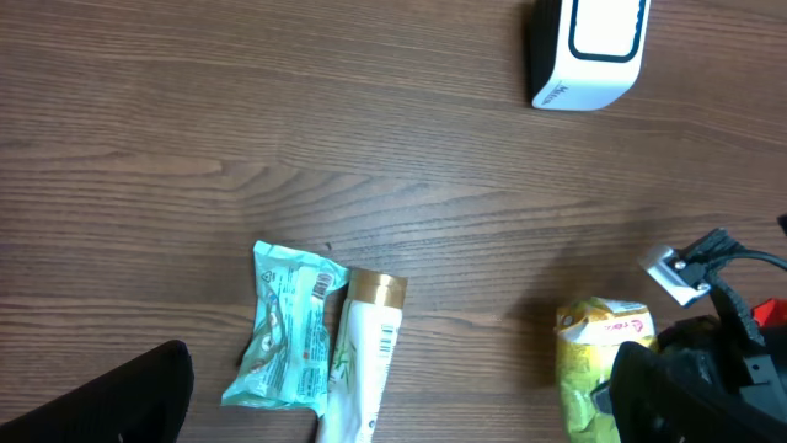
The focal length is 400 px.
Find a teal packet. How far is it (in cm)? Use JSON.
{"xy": [279, 382], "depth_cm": 30.4}
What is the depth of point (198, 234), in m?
0.334
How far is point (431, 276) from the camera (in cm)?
37.0
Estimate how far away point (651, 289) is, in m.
0.415
